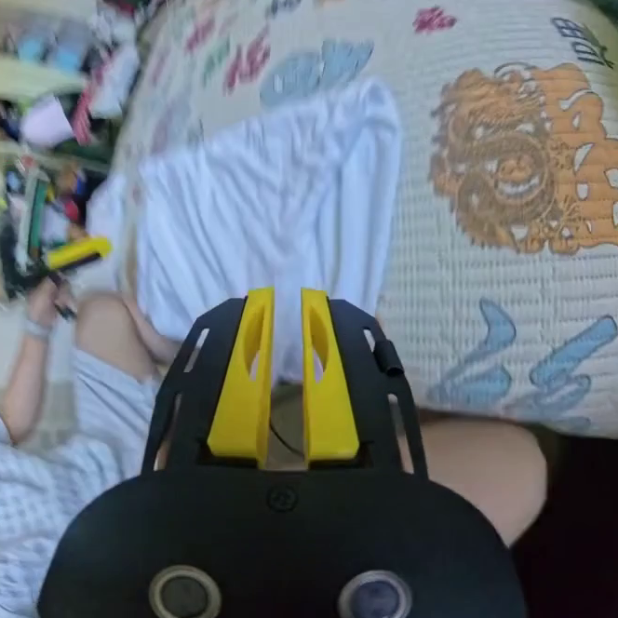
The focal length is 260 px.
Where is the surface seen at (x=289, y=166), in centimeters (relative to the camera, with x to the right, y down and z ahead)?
(-1.8, -14.4, 24.0)

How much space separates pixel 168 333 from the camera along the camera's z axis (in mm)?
470

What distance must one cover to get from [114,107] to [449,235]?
5.269ft

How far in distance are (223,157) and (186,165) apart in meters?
0.100

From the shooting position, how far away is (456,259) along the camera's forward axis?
0.568 ft

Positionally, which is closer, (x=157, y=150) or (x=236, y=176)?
(x=236, y=176)

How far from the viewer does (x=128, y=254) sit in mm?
551

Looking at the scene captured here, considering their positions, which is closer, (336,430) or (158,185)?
(336,430)

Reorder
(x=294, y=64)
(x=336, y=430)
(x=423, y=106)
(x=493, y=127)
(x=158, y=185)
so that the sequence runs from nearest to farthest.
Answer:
(x=336, y=430)
(x=493, y=127)
(x=423, y=106)
(x=294, y=64)
(x=158, y=185)

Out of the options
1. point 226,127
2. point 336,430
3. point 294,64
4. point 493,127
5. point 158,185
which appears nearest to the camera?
point 336,430

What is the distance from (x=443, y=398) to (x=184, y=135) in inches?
22.11

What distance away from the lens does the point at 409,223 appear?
0.192 m

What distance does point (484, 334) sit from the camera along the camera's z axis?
16.2cm

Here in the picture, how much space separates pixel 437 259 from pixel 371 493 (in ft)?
0.572

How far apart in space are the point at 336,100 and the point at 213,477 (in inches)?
12.10

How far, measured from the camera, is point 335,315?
0.103 meters

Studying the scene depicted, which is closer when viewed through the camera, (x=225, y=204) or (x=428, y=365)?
(x=428, y=365)

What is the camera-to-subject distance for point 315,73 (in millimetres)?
228

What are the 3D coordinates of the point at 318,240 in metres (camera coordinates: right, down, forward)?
(0.010, -0.064, 0.240)

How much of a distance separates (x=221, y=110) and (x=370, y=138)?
279 millimetres

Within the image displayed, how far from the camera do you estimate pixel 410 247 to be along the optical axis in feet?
0.633

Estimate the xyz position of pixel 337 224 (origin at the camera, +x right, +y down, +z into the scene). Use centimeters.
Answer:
(2.6, -7.5, 22.8)

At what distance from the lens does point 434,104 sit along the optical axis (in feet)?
0.549
